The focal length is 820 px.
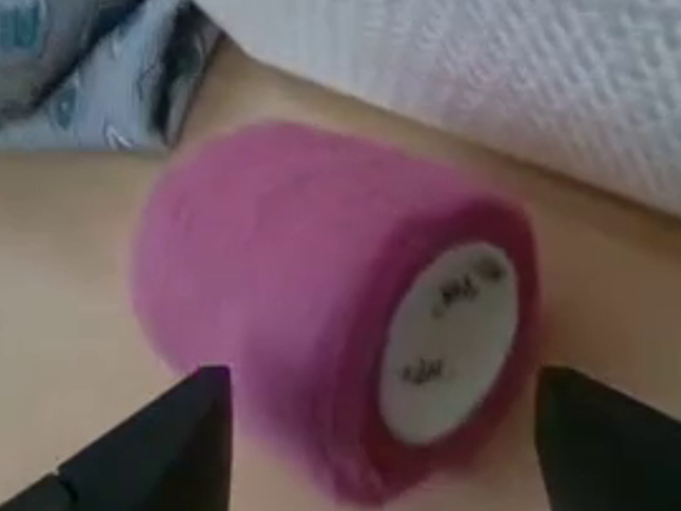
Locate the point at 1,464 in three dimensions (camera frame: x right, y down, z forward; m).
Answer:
(-0.079, 0.049, 0.188)

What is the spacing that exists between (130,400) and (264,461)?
0.042 m

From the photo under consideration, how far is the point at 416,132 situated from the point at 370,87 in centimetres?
1.6

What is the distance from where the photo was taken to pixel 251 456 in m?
0.153

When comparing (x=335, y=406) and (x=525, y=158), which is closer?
(x=335, y=406)

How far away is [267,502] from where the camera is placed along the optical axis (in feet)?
0.479

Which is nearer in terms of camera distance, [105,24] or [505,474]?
[505,474]

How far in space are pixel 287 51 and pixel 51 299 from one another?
0.090 meters

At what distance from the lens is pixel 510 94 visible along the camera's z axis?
126 millimetres

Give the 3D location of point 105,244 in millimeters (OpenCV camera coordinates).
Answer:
(-62, -3, 214)

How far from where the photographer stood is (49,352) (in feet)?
0.660

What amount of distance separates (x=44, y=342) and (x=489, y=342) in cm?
12.9

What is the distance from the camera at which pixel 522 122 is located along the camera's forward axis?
134mm

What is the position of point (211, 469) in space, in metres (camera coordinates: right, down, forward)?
(-0.014, 0.023, 0.087)

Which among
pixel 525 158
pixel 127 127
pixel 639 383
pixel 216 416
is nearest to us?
pixel 216 416

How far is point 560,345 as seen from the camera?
13.4cm

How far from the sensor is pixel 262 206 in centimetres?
11.5

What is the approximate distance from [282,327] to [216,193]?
0.087 ft

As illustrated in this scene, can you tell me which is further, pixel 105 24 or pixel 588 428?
pixel 105 24

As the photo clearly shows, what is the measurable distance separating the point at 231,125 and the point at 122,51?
3.9 centimetres

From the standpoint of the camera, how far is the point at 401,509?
132mm

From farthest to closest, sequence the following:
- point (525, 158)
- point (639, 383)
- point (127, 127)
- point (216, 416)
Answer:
point (127, 127), point (525, 158), point (639, 383), point (216, 416)

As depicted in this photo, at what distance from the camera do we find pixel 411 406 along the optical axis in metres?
0.112
